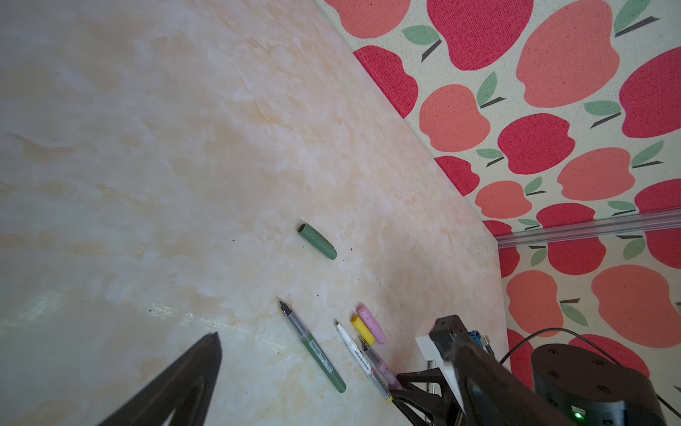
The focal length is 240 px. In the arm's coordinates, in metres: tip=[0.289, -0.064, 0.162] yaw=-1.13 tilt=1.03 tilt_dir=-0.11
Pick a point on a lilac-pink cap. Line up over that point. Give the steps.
Lilac-pink cap: pixel (363, 311)
Spot straight below the gripper: (212, 324)
Gap right in the image ≈ 0.177 m
Gap up in the image ≈ 0.006 m
Image right, in the arm's axes = (cos(yaw), sin(yaw)) = (cos(-1.13), sin(-1.13)) = (0.427, -0.904)
Image up, in the arm's axes = (-sin(yaw), cos(yaw)) = (0.904, 0.427)
Move = gap right × image right + gap up × image up = 0.177 × (0.427, -0.904) + 0.006 × (0.904, 0.427) = (0.081, -0.157) m
Goal = tip + move = (0.289, -0.064) + (0.081, -0.157) = (0.370, -0.221) m
Distance to move = √(0.081² + (-0.157)²) = 0.177 m
Lined up before the move (within 0.02 m)? 0.177 ≥ 0.02, so no
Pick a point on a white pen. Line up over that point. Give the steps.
White pen: pixel (353, 348)
Spot straight below the gripper: (212, 324)
Gap right in the image ≈ 0.165 m
Gap up in the image ≈ -0.034 m
Image right, in the arm's axes = (cos(yaw), sin(yaw)) = (cos(-1.13), sin(-1.13)) = (0.427, -0.904)
Image up, in the arm's axes = (-sin(yaw), cos(yaw)) = (0.904, 0.427)
Move = gap right × image right + gap up × image up = 0.165 × (0.427, -0.904) + (-0.034) × (0.904, 0.427) = (0.040, -0.164) m
Goal = tip + move = (0.289, -0.064) + (0.040, -0.164) = (0.329, -0.228) m
Distance to move = √(0.040² + (-0.164)²) = 0.169 m
Lined up before the move (within 0.02 m)? 0.169 ≥ 0.02, so no
